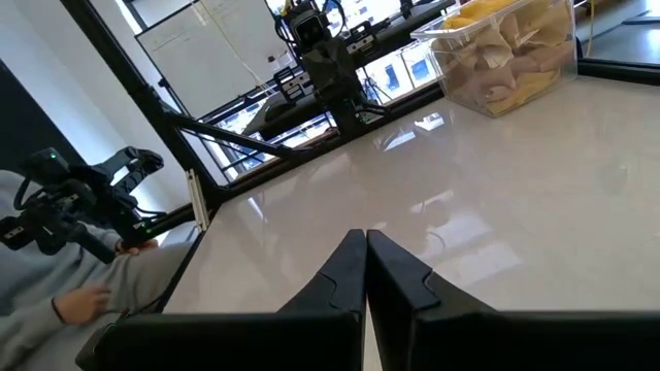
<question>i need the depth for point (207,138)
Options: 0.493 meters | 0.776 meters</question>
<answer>0.776 meters</answer>
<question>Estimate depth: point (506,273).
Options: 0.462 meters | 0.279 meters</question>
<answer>0.279 meters</answer>
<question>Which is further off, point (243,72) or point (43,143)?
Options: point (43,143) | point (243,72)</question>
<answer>point (243,72)</answer>
